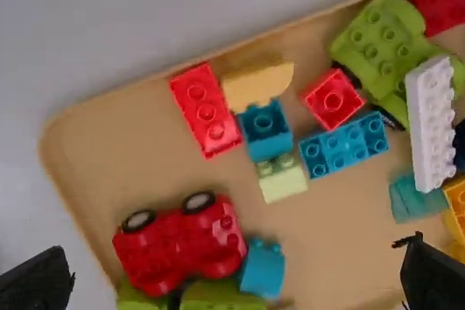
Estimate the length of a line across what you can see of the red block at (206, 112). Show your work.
Real span ≈ 6.4 cm
Opposite edges: (186, 71), (225, 149)
Span in pixels = sqrt((225 - 186)^2 + (149 - 71)^2) = 87 px
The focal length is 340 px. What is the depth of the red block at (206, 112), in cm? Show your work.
Distance from the camera = focal length * real span / span in pixels = 340 * 6.4 / 87 = 25.0 cm
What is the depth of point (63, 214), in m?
0.278
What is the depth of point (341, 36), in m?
0.235
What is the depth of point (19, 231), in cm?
27.9
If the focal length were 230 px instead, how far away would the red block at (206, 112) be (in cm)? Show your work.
Distance from the camera = focal length * real span / span in pixels = 230 * 6.4 / 87 = 16.9 cm
